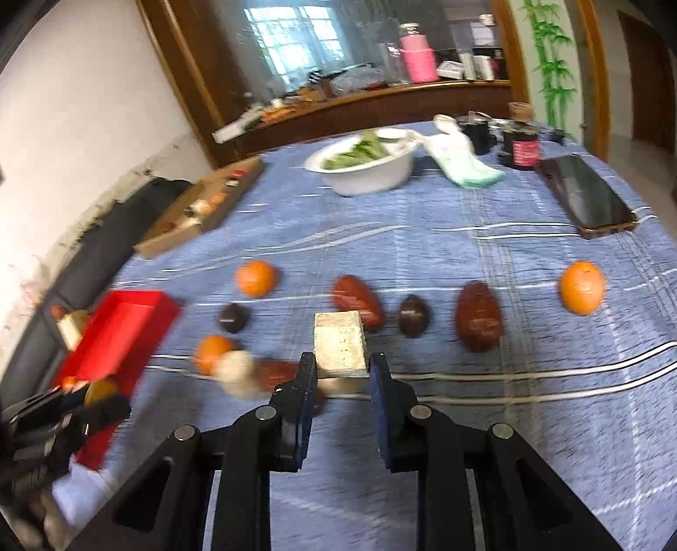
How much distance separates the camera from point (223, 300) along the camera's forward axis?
0.877 feet

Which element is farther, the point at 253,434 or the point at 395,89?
the point at 395,89

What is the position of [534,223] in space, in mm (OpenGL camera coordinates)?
(185, 52, -203)

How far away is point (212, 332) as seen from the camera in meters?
0.24

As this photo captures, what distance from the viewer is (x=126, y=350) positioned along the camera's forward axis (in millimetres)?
211

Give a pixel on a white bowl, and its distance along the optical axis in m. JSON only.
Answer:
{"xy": [365, 169], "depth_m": 0.284}

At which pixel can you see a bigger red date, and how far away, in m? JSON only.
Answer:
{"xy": [478, 316], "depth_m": 0.135}

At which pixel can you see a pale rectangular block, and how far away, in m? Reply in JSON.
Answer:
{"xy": [340, 343], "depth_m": 0.112}

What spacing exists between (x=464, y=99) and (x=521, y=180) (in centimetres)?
46.3

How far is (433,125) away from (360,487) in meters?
0.59

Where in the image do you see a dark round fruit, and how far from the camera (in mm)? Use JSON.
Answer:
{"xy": [414, 315], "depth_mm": 159}

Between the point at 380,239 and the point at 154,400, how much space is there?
0.880 feet

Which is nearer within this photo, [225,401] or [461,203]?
[225,401]

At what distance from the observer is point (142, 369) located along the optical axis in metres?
0.23

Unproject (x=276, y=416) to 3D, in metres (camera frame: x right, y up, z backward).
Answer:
(-0.019, -0.042, -0.071)

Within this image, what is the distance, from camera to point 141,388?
0.21 m

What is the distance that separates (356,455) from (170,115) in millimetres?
1898

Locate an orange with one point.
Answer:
[581, 286]

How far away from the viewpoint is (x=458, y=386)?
134 millimetres

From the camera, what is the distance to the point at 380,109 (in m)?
0.67

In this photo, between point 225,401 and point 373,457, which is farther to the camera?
point 225,401

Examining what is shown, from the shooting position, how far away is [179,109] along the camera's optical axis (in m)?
1.27
